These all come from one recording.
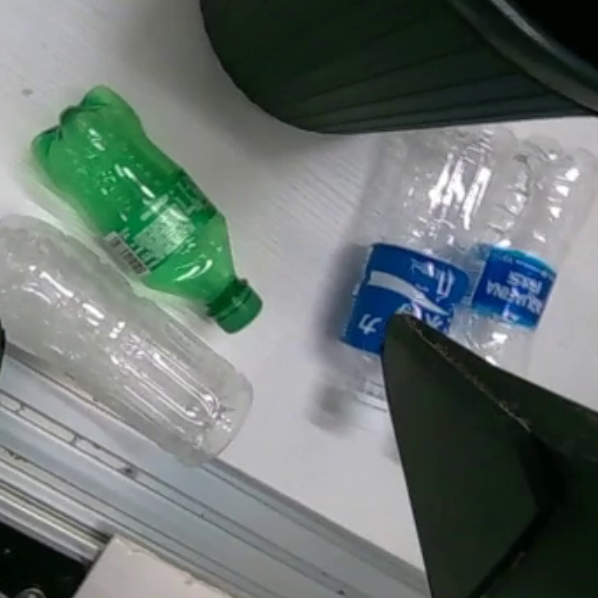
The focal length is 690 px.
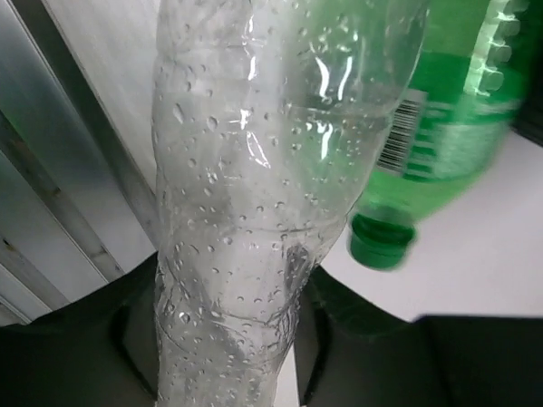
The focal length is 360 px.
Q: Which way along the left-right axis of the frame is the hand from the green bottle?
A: left
